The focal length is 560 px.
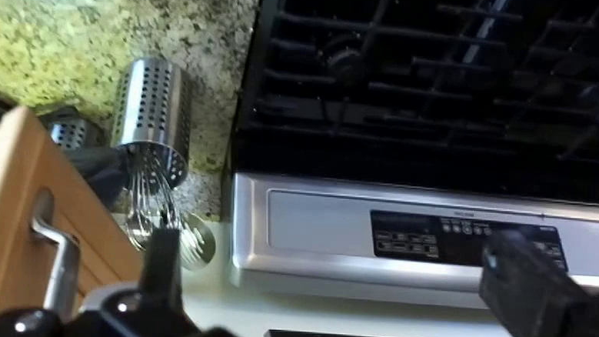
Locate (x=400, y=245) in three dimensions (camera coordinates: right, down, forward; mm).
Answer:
(156, 122, 901)

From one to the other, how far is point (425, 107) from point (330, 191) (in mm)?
217

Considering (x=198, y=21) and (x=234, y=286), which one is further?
(x=234, y=286)

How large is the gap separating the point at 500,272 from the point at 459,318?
904 mm

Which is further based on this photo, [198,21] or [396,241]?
[396,241]

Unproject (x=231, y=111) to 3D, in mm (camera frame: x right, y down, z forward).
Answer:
(-118, -97, 966)

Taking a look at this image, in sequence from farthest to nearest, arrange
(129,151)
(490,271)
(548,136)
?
(548,136) → (129,151) → (490,271)

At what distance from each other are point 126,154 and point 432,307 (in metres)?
0.58

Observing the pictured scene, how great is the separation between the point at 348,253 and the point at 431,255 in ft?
0.44

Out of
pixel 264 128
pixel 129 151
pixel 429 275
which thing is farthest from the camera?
pixel 264 128

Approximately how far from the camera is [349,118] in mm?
995

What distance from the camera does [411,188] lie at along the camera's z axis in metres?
0.99

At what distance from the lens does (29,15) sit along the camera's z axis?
30.82 inches

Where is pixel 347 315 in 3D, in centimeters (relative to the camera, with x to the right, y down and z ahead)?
(8.0, 24.8, 95.0)

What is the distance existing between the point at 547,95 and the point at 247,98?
49.3 cm

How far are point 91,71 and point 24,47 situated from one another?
0.335 feet

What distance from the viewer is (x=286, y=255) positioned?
0.84 meters

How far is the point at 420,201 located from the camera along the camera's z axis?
0.97 metres

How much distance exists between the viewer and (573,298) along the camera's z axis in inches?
5.23

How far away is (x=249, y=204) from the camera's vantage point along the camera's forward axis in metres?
0.89

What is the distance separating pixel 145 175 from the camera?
80.6 centimetres

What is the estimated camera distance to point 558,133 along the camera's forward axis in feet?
3.51
